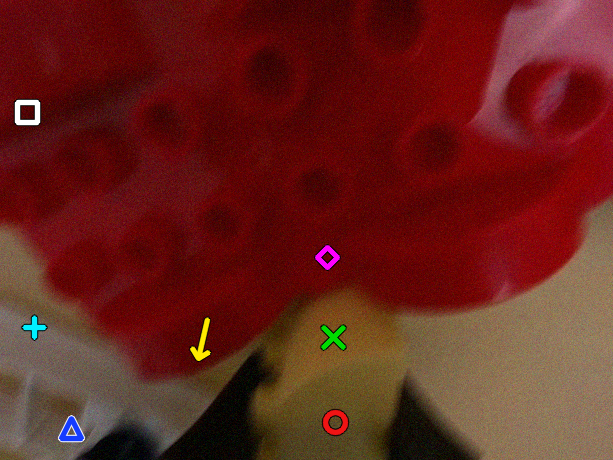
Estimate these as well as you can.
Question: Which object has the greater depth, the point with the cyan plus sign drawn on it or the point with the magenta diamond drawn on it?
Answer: the point with the cyan plus sign drawn on it

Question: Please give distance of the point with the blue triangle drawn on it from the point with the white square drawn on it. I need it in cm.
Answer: about 10.6 cm

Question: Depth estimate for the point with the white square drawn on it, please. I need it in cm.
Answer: about 5.4 cm

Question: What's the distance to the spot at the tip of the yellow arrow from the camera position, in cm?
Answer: about 6.8 cm

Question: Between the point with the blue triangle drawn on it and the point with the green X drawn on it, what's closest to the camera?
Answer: the point with the green X drawn on it

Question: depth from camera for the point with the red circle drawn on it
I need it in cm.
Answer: about 6.5 cm

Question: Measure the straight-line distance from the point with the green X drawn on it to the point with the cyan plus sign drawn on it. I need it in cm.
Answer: about 8.6 cm

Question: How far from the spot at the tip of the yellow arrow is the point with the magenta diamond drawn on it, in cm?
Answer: about 3.1 cm

